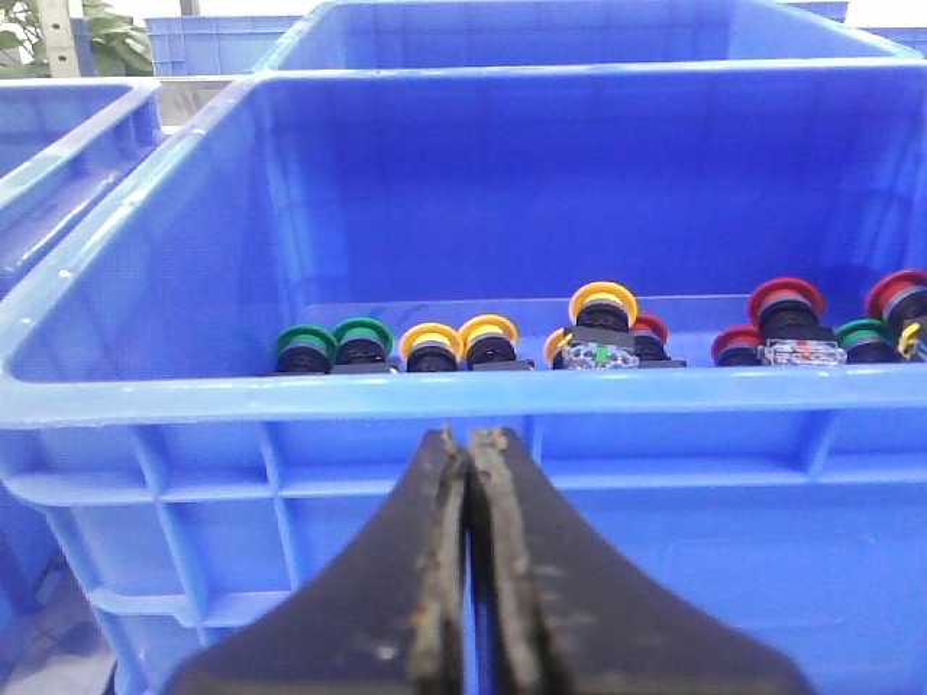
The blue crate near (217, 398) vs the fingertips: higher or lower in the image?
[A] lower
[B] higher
B

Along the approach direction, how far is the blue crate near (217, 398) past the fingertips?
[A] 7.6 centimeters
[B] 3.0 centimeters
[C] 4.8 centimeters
C

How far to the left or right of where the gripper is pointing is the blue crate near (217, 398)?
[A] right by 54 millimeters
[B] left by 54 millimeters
B

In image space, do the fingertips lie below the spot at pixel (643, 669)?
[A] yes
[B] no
B

